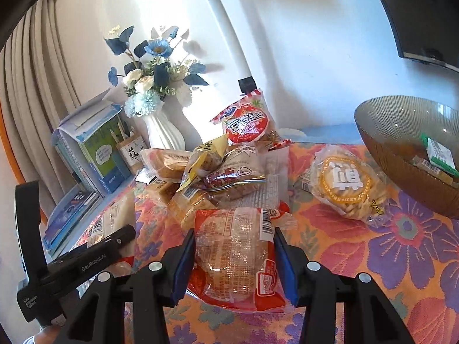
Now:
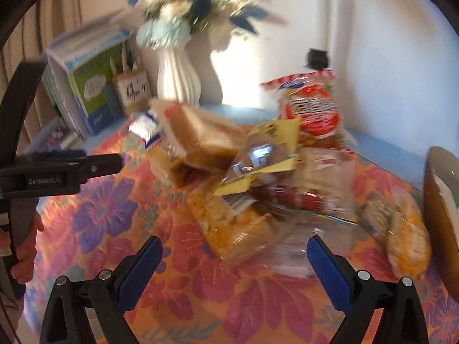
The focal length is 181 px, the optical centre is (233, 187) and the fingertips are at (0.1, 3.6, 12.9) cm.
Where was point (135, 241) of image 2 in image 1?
[140, 244]
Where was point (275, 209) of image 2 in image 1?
[214, 191]
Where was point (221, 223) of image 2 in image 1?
[182, 208]
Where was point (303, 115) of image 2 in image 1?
[238, 130]
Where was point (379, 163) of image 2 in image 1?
[328, 141]
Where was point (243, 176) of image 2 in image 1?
[188, 176]
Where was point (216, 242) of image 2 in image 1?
[179, 219]
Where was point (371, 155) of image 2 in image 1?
[322, 139]
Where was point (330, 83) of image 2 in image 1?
[257, 99]
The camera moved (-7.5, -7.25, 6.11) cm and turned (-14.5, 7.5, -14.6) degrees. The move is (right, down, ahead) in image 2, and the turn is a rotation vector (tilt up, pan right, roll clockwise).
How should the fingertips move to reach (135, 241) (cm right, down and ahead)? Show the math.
Match in image 1: (140, 244)
Lens distortion: large, but it has little effect on this depth
Without the rotation = (140, 244) rotated by (14.5, -7.5, 14.6) degrees = (105, 170)
Parallax in y = 170 − 241 = -71 px
Pixels from centre = 170 − 187 = -17 px
Depth = (focal length × move down − pixels from centre × move ahead) ÷ parallax = (181 × (-7.25) − (-17) × 6.11) ÷ (-71) = (-1312.25 − (-103.87)) ÷ (-71) = -1208.38 ÷ (-71) = 17.0 cm
Right of the camera ≈ -10.8 cm
Down from the camera ≈ 5.9 cm
Offset = (right, down, depth) − fingertips = (-10.8, 5.9, 17.0) − (0.1, 3.6, 12.9) = (-10.9, 2.3, 4.1) cm
Would closing now pinch that exact spot? no
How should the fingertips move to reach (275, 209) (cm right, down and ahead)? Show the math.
Match in image 1: (214, 191)
Lens distortion: small
Without the rotation = (214, 191) rotated by (14.5, -7.5, 14.6) degrees = (194, 136)
Parallax in x = 194 − 275 = -81 px
Pixels from centre = 194 − 233 = -39 px
Depth = (focal length × move right − pixels from centre × move ahead) ÷ parallax = (181 × (-7.5) − (-39) × 6.11) ÷ (-81) = (-1357.5 − (-238.29)) ÷ (-81) = -1119.21 ÷ (-81) = 13.8 cm
Right of the camera ≈ 3.3 cm
Down from the camera ≈ 1.8 cm
Offset = (right, down, depth) − fingertips = (3.3, 1.8, 13.8) − (0.1, 3.6, 12.9) = (3.2, -1.8, 0.9) cm
Would closing now pinch that exact spot? maybe
